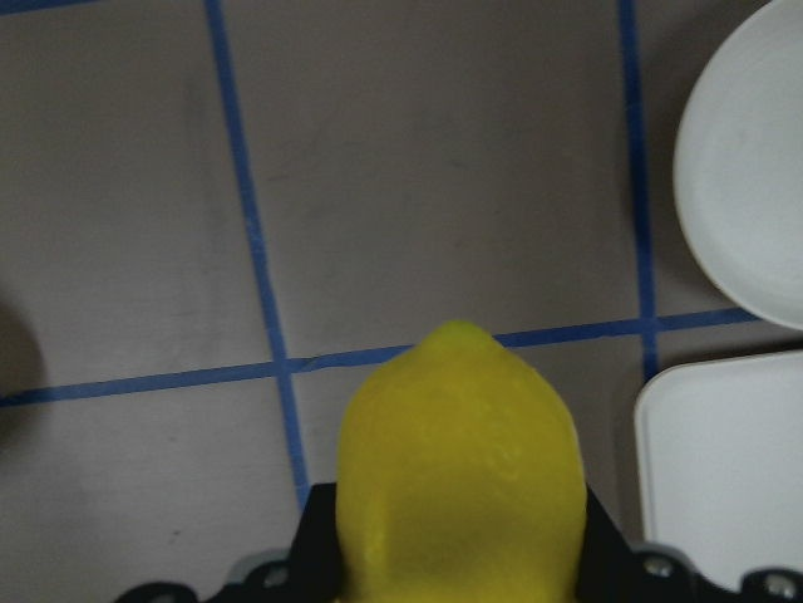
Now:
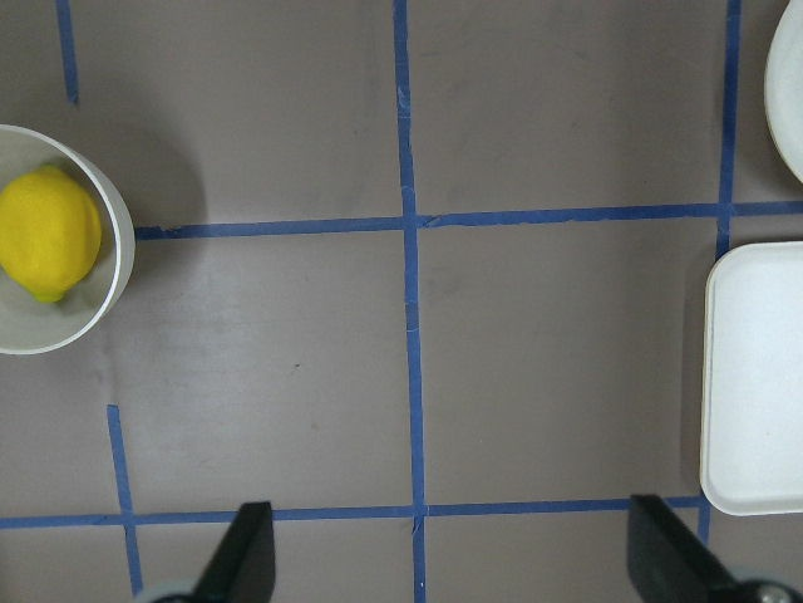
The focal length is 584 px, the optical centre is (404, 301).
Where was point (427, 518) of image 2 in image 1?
out of view
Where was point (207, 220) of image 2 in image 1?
[49, 383]
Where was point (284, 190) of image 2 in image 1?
[131, 344]
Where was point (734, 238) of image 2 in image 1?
[664, 355]
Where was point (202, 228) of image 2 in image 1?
[45, 391]
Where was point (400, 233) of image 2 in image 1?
[273, 380]
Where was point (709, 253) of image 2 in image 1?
[636, 373]
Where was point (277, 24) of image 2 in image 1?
[98, 159]
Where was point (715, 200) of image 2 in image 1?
[636, 315]
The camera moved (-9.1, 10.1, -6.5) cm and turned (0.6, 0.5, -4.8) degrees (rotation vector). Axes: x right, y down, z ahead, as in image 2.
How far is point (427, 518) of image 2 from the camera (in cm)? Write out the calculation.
In image 1: out of view, so can't triangulate
Depth by eye ~ 48.9 cm
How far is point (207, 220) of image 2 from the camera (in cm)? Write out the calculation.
In image 1: (49, 383)
Lens distortion: small
Corrected for the turn = (49, 383) rotated by (-0.6, -0.5, 4.8) degrees = (36, 359)
Parallax in x = 36 - 207 = -171 px
Pixels from centre = 36 - 404 = -368 px
Depth = (focal length * move right - pixels from centre * move ahead) / parallax = (584 * (-9.1) - (-368) * (-6.5)) / (-171) = (-5314.4 - 2392) / (-171) = -7706.4 / (-171) = 45.1 cm
